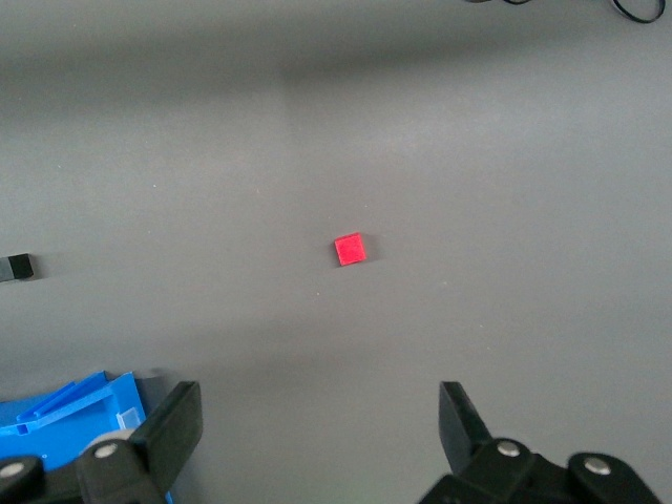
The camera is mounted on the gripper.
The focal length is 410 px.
Input: How far should the jaws open to grab the red cube (centimeters)? Return JSON.
Output: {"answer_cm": 3.9}
Input: Can you tell how far the red cube is from the camera (centimeters)? Return JSON.
Output: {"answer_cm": 58.7}
